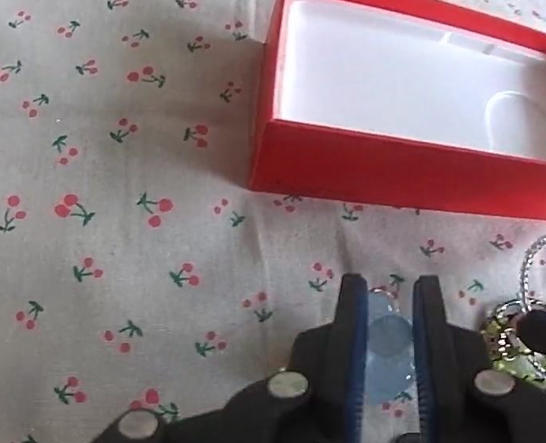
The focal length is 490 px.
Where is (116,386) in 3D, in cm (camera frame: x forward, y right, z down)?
(17.3, -6.2, 6.3)

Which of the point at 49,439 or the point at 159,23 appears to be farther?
the point at 159,23

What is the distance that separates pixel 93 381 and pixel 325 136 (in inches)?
5.11

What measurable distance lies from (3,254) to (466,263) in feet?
0.69

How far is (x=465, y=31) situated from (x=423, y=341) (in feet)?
0.66

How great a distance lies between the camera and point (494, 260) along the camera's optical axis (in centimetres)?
22.3

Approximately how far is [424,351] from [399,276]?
12.7 centimetres

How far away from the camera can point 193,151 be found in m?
0.22

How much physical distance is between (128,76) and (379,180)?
131 millimetres

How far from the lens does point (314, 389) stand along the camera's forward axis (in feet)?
0.27

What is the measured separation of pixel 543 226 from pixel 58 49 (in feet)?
0.91

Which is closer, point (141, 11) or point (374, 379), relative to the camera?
point (374, 379)

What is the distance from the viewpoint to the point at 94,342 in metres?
0.18

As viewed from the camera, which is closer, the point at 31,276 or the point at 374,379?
the point at 374,379

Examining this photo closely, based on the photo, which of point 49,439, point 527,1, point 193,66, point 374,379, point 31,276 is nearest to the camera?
point 374,379

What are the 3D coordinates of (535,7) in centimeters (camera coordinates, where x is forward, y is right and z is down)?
(31.9, 20.4, -17.1)

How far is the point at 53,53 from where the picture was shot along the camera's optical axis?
0.22m

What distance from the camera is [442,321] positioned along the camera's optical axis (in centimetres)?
9.3

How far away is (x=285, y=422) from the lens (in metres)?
0.08

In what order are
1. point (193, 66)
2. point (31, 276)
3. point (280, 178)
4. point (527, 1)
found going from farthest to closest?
point (527, 1) > point (193, 66) > point (280, 178) > point (31, 276)

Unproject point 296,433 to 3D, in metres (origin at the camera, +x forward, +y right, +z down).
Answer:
(0.076, 0.002, 0.035)

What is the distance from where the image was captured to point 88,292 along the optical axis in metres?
0.18

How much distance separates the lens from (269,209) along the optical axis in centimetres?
21.8
